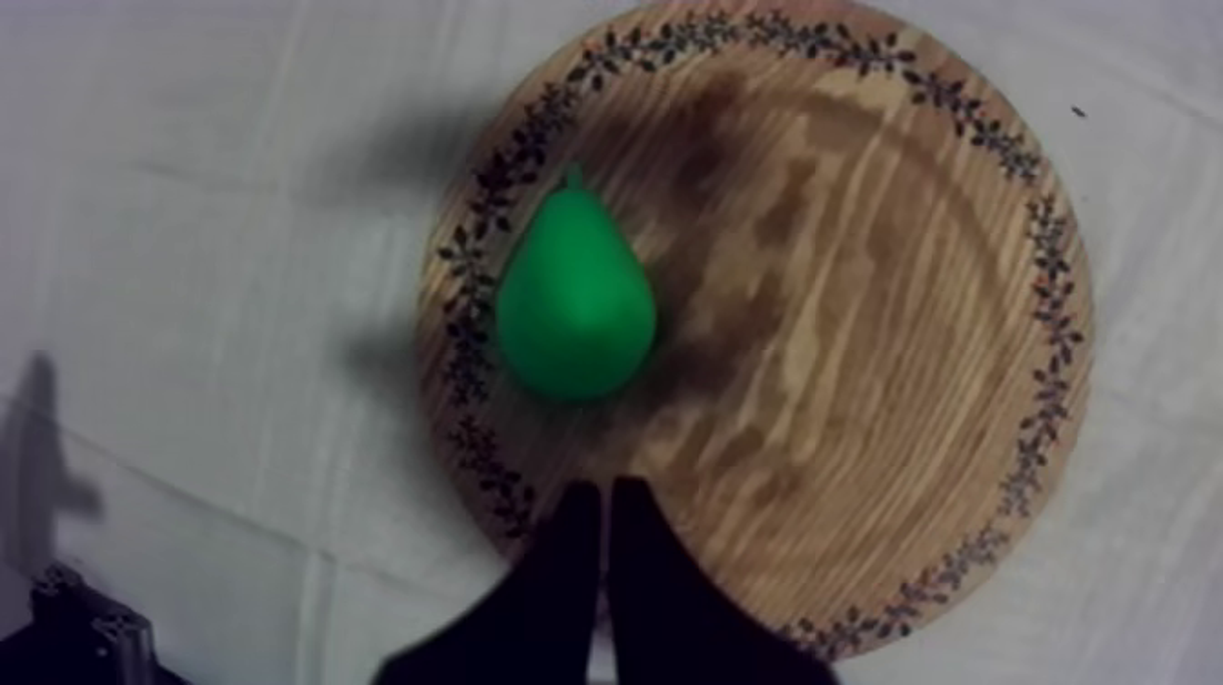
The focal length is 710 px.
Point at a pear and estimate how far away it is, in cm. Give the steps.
Location: (576, 297)
Edges: (523, 239), (623, 384)
Apparent span = √((623 - 523)² + (384 - 239)²) = 176 px
Physical span ≈ 6.7 cm
Depth = focal length × physical span / apparent span = 710 × 6.7 / 176 = 27.0 cm
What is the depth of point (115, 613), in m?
0.32
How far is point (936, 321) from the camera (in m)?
0.29
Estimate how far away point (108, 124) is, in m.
0.31
